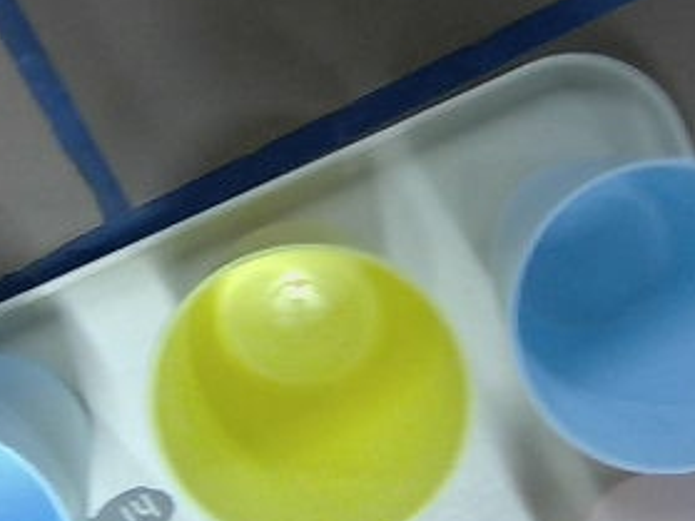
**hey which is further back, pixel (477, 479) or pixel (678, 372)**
pixel (477, 479)

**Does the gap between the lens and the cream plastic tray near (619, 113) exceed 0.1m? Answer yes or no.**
yes

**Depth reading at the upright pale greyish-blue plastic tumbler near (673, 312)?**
0.321m

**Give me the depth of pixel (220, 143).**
0.340m

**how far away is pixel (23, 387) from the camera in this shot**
0.319m

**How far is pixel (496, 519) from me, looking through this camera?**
0.359m

